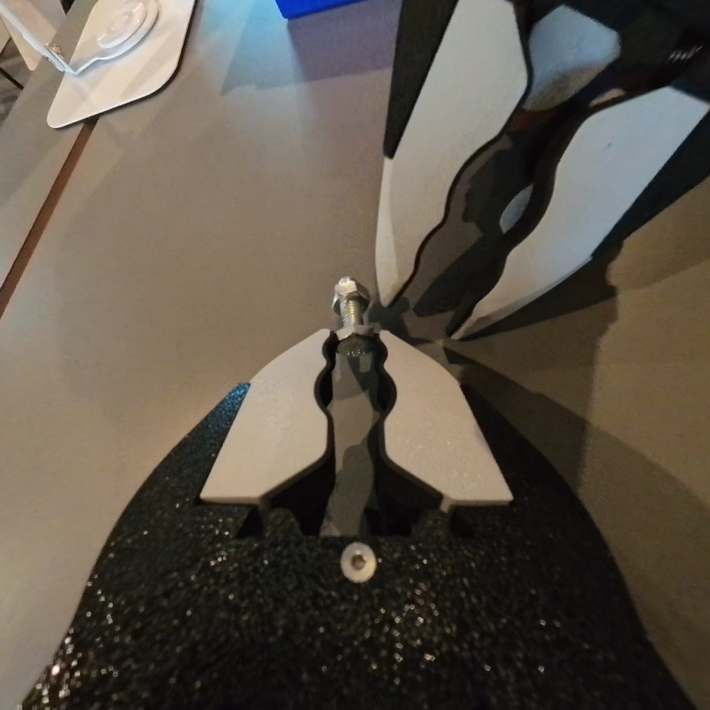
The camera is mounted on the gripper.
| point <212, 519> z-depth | 0.059 metres |
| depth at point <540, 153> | 0.153 metres |
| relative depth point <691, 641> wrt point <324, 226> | -0.087 metres |
